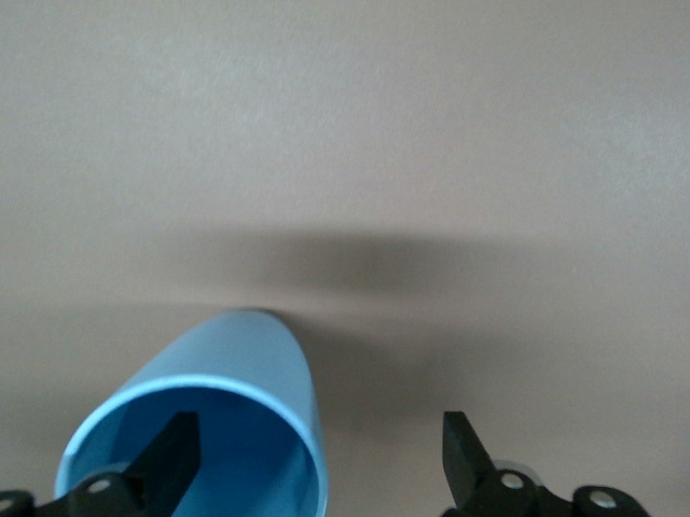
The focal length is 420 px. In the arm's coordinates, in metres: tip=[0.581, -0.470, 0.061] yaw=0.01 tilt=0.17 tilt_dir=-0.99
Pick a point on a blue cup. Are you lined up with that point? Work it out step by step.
Blue cup: at (235, 371)
Spot straight below the gripper: (322, 421)
Error right in the picture ≈ -0.028 m
Error up in the picture ≈ 0.033 m
Picture right, in the arm's axes = (cos(yaw), sin(yaw)) = (cos(0.01), sin(0.01)) = (1.000, 0.010)
Picture up, in the arm's axes = (-sin(yaw), cos(yaw)) = (-0.010, 1.000)
Move = error right × picture right + error up × picture up = -0.028 × (1.000, 0.010) + 0.033 × (-0.010, 1.000) = (-0.028, 0.033) m
Target = tip + move = (0.581, -0.470) + (-0.028, 0.033) = (0.553, -0.437) m
Distance to move = √((-0.028)² + 0.033²) = 0.043 m
Lined up (within 0.02 m)? 0.043 ≥ 0.02, so no
